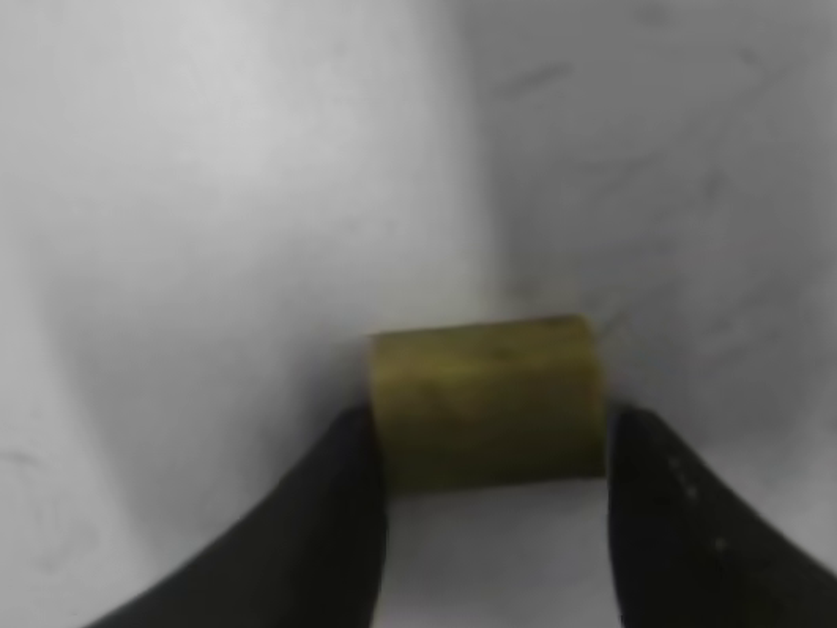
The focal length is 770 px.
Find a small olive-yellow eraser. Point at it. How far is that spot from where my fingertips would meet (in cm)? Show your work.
Where the fingertips would meet: pixel (498, 488), depth ≈ 12.0 cm
Small olive-yellow eraser: pixel (484, 399), depth ≈ 10.9 cm
Ahead = object depth − fingertip depth = 10.9 − 12.0 = -1.1 cm
Right of the fingertips ≈ -0.2 cm
Down from the fingertips ≈ -1.6 cm
Straight-line distance = √(ahead² + right² + down²) = √((-1.1)² + (-0.2)² + (-1.6)²) = 2.0 cm
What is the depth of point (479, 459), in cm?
11.0
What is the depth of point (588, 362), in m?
0.109
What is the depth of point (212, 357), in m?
0.116
